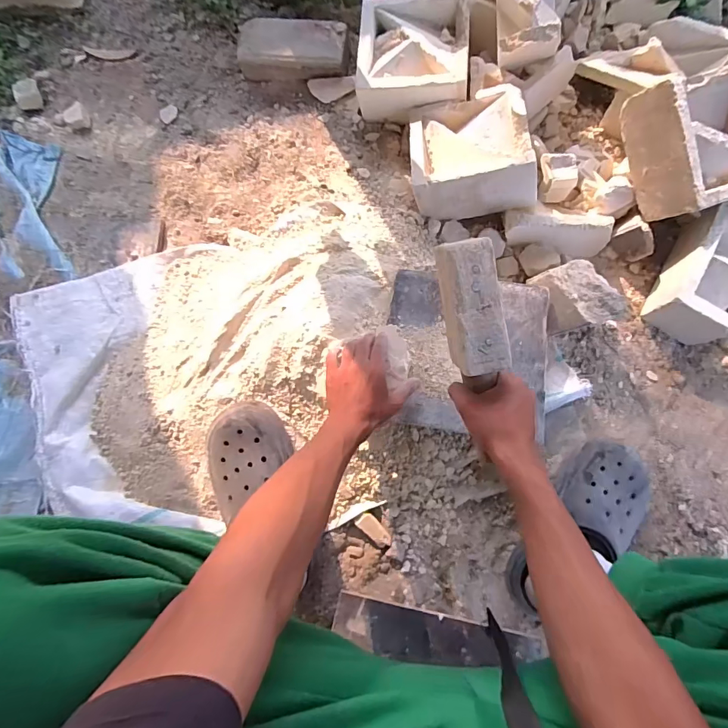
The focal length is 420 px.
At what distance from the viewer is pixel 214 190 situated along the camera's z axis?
0.80 metres

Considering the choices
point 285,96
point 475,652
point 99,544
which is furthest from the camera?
point 285,96

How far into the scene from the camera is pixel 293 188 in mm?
779

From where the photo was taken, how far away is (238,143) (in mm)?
816

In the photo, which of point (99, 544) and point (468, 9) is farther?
point (468, 9)

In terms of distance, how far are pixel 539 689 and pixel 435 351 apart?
0.40m

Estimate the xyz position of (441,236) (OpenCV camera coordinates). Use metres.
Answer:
(0.137, -0.224, 0.717)

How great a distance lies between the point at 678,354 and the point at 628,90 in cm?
49.2

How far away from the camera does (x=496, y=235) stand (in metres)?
0.70

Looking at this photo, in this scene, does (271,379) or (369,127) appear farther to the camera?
(369,127)

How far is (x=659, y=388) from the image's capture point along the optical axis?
0.68 metres

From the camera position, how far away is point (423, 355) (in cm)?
63.2

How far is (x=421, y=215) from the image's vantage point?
2.364 feet

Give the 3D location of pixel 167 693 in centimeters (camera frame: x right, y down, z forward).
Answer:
(-9.4, 15.7, 22.2)

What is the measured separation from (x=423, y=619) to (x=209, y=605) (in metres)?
0.34

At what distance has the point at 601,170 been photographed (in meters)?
0.72

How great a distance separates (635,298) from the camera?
708mm

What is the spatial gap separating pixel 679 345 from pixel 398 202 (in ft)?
1.80

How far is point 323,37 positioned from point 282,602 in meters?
0.93

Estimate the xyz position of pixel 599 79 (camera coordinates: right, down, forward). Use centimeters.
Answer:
(44.7, -54.2, 74.3)

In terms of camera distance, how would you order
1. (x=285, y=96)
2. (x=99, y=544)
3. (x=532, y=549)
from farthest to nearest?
(x=285, y=96)
(x=532, y=549)
(x=99, y=544)

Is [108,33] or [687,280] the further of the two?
[108,33]

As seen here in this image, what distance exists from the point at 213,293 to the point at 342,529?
428 mm
